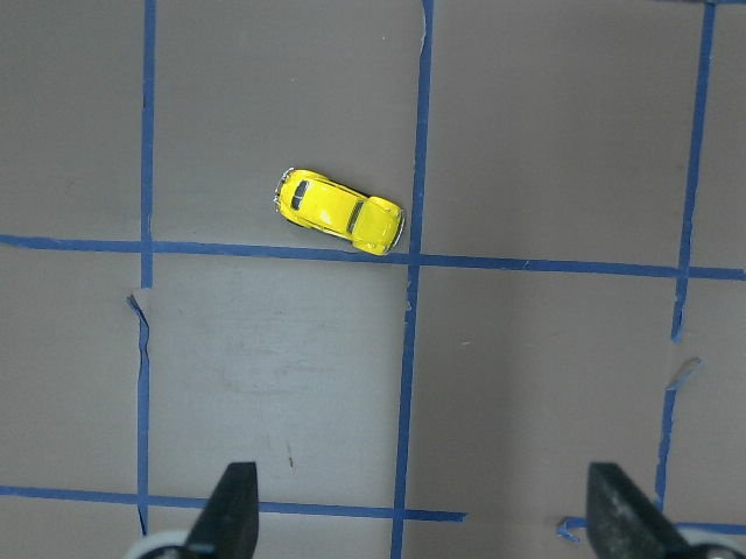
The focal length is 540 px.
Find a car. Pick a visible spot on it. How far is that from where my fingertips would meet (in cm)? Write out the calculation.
Where the fingertips would meet: pixel (417, 474), depth ≈ 16.0 cm
Car: pixel (315, 203), depth ≈ 44.7 cm
Forward = object depth - fingertip depth = 44.7 - 16.0 = 28.7 cm
Right of the fingertips ≈ -6.4 cm
Down from the fingertips ≈ -12.1 cm
Distance = sqrt(forward^2 + right^2 + down^2) = sqrt(28.7^2 + (-6.4)^2 + (-12.1)^2) = 31.8 cm
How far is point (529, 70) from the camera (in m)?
0.47
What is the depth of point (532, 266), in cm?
48.5
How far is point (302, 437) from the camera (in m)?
0.50
